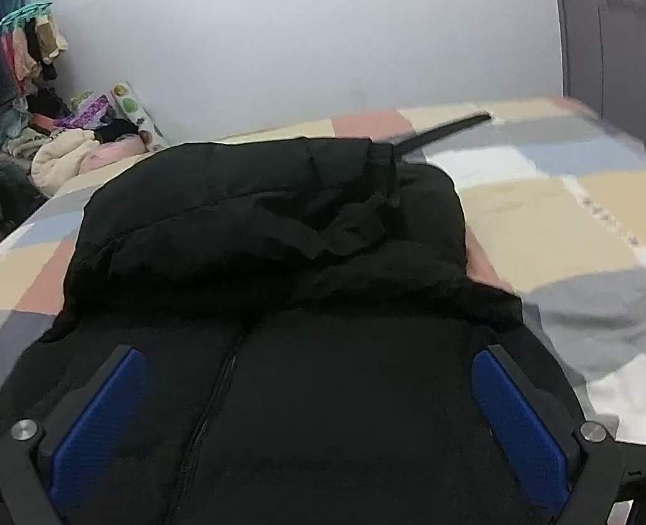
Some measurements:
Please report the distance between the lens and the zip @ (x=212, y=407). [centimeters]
The zip @ (x=212, y=407) sits about 28.3 cm away.
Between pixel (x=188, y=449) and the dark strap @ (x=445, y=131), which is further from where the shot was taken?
Farther: the dark strap @ (x=445, y=131)
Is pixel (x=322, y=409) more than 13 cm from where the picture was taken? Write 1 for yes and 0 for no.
1
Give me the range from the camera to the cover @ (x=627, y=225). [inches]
It's roughly 16.5 in from the lens.
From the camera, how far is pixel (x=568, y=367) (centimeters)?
That's 28.5 cm.
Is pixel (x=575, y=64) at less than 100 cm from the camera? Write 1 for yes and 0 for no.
0
